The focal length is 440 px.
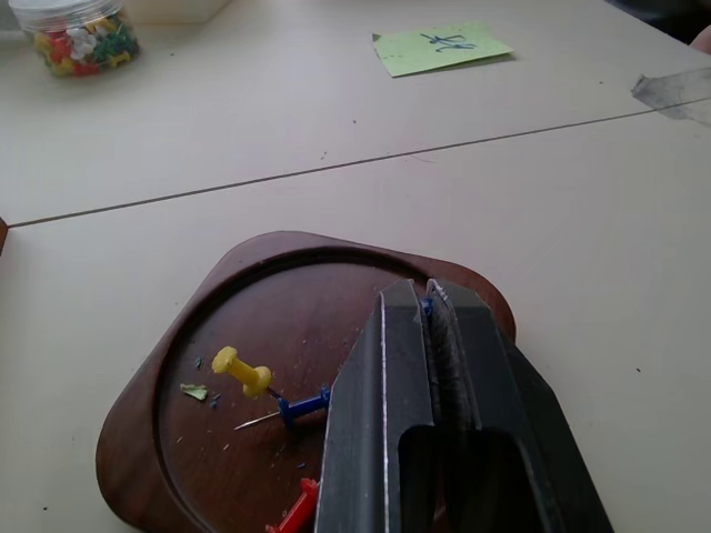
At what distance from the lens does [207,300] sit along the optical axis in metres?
0.14

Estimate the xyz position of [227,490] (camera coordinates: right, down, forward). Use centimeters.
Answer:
(-3.0, 5.5, 10.7)

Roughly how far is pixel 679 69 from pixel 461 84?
135 millimetres

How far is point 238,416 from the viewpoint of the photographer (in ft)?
0.39

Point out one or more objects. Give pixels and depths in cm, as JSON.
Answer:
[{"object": "tray", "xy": [239, 291], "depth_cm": 14.8}, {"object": "blue pushpin", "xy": [298, 406], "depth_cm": 11.6}, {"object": "yellow pushpin", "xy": [242, 372], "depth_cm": 11.4}, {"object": "red pushpin", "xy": [291, 514], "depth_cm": 9.9}]

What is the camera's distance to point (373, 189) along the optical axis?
0.643ft

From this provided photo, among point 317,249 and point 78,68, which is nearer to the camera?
point 317,249

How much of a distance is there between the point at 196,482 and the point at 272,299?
2.29 inches

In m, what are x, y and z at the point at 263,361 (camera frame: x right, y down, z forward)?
(-0.026, 0.028, 0.130)

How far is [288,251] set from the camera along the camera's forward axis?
15.4cm

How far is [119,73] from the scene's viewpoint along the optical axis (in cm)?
30.2

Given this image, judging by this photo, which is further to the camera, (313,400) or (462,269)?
(462,269)

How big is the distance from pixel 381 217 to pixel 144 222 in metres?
0.10

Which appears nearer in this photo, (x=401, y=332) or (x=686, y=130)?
(x=401, y=332)

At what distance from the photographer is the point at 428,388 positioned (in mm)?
62

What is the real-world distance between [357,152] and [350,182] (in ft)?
0.08

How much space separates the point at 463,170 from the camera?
0.20 m

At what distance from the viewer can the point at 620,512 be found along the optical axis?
0.10 metres
